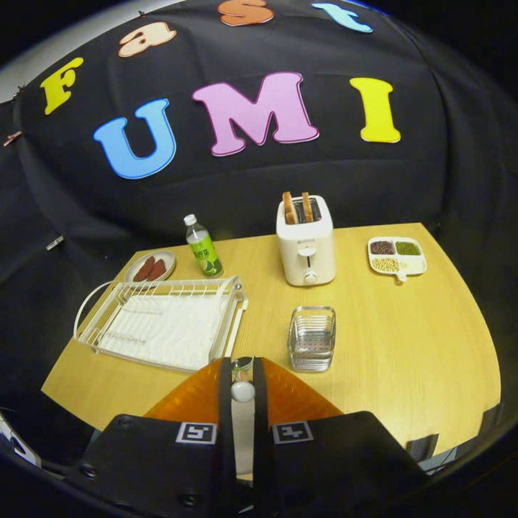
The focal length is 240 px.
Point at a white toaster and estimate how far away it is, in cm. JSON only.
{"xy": [304, 238], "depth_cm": 46.2}
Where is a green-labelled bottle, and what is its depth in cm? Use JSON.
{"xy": [198, 236], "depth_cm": 59.2}
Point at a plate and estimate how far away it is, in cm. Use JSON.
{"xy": [163, 254], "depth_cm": 83.5}
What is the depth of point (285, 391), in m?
0.10
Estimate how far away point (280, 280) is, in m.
0.59
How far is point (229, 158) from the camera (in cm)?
70.3
